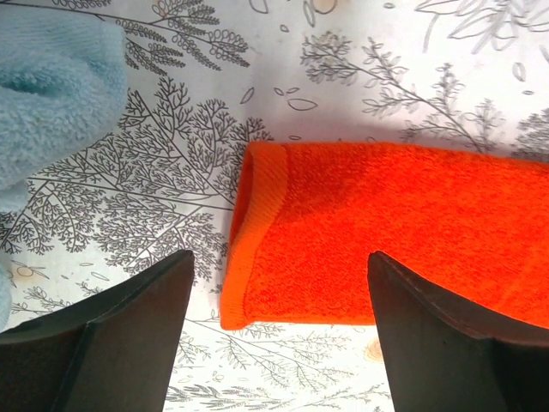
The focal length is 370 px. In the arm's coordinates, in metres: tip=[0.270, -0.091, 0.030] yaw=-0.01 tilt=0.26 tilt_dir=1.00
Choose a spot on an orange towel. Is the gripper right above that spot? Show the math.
Orange towel: pixel (521, 232)
Where the gripper would land: (276, 235)
Error right in the picture ≈ 0.121 m
Error up in the picture ≈ -0.013 m
Picture right, in the arm's axes = (cos(yaw), sin(yaw)) = (cos(-0.01), sin(-0.01)) = (1.000, -0.010)
Picture up, in the arm's axes = (-sin(yaw), cos(yaw)) = (0.010, 1.000)
Move = error right × picture right + error up × picture up = 0.121 × (1.000, -0.010) + (-0.013) × (0.010, 1.000) = (0.121, -0.014) m
Goal = tip + move = (0.270, -0.091) + (0.121, -0.014) = (0.391, -0.105) m
Length of the move = √(0.121² + (-0.014)²) = 0.122 m
Lined up (within 0.02 m)? 0.122 ≥ 0.02, so no
